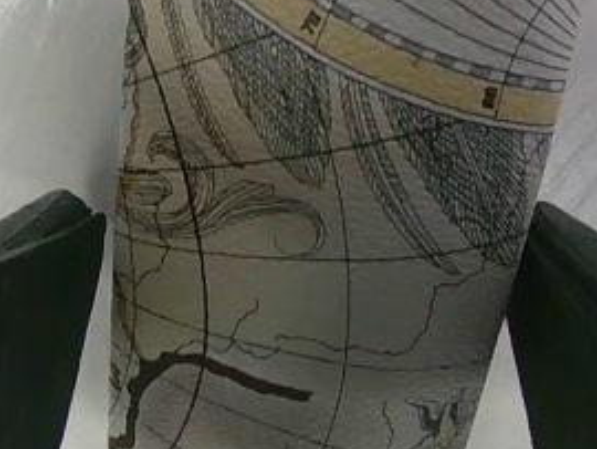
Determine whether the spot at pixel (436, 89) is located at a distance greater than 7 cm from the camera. yes
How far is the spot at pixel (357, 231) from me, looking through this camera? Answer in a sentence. The range from the camera to the spot at pixel (357, 231) is 12 cm.
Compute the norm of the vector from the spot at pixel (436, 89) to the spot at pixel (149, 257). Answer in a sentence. The distance of the spot at pixel (436, 89) from the spot at pixel (149, 257) is about 5 cm.
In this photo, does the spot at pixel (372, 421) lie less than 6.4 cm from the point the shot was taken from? no
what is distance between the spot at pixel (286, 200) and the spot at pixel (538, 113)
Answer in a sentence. The 3D distance between the spot at pixel (286, 200) and the spot at pixel (538, 113) comes to 4 cm.
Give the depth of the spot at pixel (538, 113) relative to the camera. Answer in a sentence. The range from the camera to the spot at pixel (538, 113) is 12 cm.
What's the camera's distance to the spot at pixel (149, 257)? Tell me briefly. The spot at pixel (149, 257) sits 13 cm from the camera.
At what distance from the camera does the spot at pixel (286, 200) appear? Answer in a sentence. The spot at pixel (286, 200) has a depth from the camera of 12 cm.
